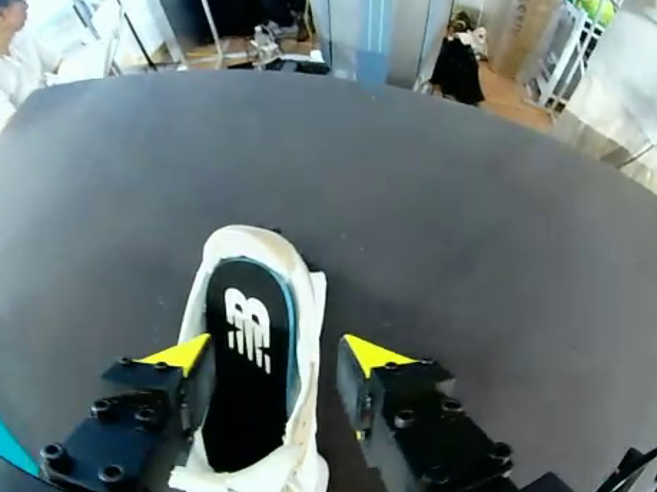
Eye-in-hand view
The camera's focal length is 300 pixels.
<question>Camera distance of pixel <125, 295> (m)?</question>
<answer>Depth: 0.26 metres.</answer>
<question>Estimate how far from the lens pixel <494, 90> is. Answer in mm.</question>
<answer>I'd say 1448 millimetres.</answer>
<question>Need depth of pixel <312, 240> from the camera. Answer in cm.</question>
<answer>Looks like 29 centimetres.</answer>
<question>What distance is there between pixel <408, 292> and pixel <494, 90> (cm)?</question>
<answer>About 178 centimetres, straight-line.</answer>
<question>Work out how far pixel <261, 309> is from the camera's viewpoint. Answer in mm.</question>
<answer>It's about 178 millimetres away.</answer>
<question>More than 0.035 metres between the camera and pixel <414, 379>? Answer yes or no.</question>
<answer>yes</answer>
